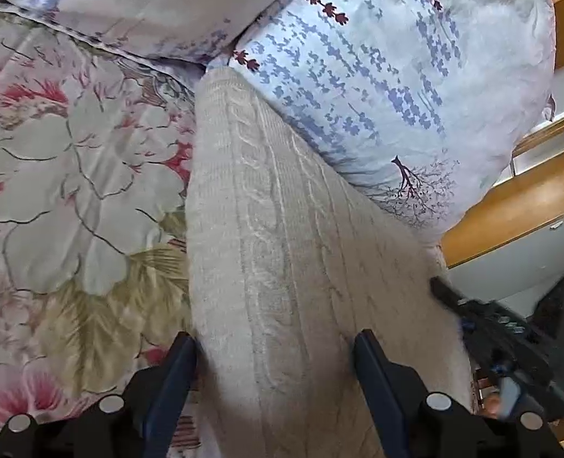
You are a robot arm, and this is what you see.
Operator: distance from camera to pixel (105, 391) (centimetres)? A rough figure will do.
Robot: 10 cm
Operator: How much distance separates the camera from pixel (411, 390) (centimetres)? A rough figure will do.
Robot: 8 cm
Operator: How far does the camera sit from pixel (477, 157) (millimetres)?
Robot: 316 mm
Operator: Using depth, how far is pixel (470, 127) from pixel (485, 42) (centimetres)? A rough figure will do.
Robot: 9 cm
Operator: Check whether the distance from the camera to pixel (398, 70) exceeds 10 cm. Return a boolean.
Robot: true
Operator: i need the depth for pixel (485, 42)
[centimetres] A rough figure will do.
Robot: 23 cm
